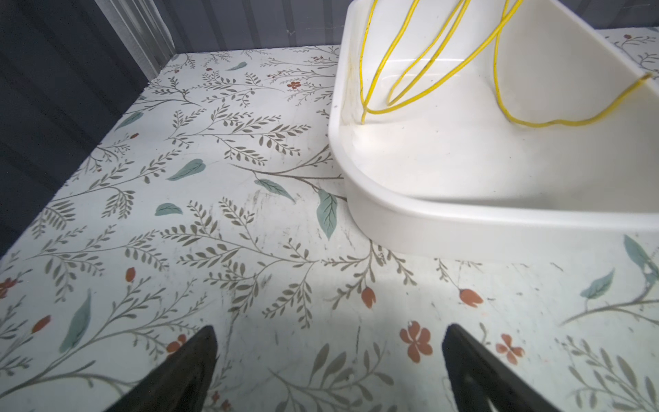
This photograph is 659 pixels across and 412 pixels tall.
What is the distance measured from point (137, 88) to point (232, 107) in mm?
211

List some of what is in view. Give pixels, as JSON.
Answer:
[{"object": "thin yellow cord", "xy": [425, 65]}]

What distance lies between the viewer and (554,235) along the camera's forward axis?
9.1 centimetres

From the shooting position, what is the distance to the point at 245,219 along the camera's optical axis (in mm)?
169

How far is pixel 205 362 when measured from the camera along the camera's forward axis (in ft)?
0.285

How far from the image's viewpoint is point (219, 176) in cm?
19.5

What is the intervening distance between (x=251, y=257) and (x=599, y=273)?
0.679 feet

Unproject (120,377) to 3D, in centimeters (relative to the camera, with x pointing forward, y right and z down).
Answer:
(12.1, -11.0, 8.4)

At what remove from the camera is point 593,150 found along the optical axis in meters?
0.137

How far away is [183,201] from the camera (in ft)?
0.601

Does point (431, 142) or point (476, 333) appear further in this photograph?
point (431, 142)

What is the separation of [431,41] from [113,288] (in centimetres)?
33.4

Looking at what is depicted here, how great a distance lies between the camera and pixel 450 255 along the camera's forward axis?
135mm

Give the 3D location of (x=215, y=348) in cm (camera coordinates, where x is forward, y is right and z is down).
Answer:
(9.5, -4.7, 5.5)

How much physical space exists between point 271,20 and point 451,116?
293 mm

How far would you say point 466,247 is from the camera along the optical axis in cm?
11.6

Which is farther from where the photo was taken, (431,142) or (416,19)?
(416,19)
